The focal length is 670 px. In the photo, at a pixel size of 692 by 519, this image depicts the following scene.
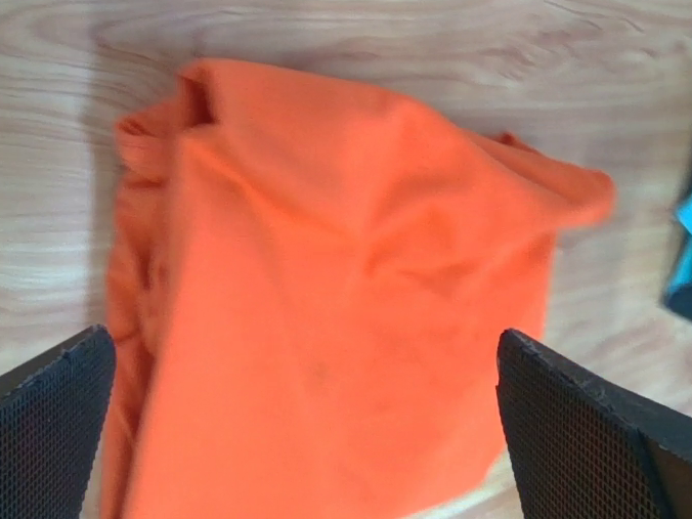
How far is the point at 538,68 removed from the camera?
371 millimetres

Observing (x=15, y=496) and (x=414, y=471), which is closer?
(x=15, y=496)

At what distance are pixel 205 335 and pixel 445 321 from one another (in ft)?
0.420

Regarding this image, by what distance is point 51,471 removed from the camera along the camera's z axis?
10.9cm

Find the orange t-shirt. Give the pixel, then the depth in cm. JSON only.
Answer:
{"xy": [335, 329], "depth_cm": 29.8}

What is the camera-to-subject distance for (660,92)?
438 millimetres

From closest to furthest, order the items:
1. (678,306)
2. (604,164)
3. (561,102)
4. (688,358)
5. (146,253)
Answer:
(146,253) < (678,306) < (561,102) < (604,164) < (688,358)

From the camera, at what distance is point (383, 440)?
1.072 feet

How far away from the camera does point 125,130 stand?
24.9 centimetres

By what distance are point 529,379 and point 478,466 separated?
10.73 inches

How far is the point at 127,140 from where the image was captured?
0.812ft

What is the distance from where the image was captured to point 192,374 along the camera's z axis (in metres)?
0.264

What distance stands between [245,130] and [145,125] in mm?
43

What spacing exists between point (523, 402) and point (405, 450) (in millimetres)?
216

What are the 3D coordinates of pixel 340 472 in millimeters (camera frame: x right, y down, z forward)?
(-3, 101, 315)

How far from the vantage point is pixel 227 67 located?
241mm

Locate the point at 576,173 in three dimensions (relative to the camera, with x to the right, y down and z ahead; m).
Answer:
(0.120, -0.045, 0.354)

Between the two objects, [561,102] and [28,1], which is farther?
[561,102]
